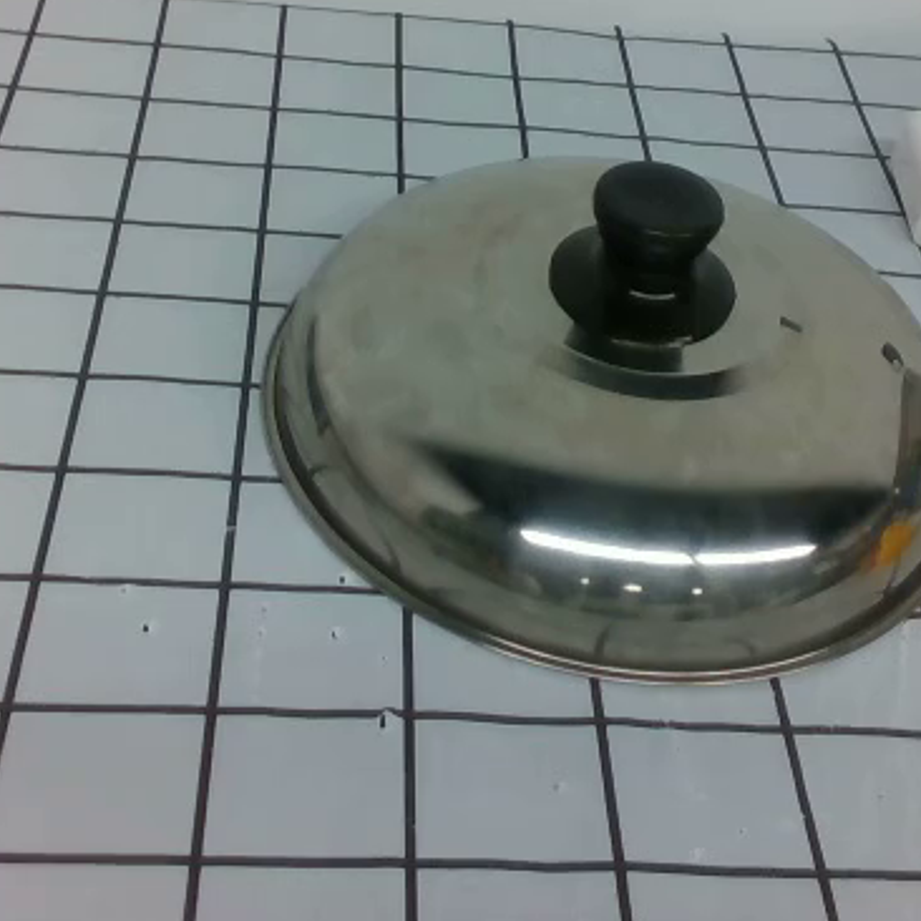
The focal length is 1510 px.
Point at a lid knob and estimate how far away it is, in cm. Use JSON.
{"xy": [635, 280], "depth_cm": 44.3}
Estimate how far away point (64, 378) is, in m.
0.48
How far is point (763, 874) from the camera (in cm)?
37.2
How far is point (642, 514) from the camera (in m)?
0.41
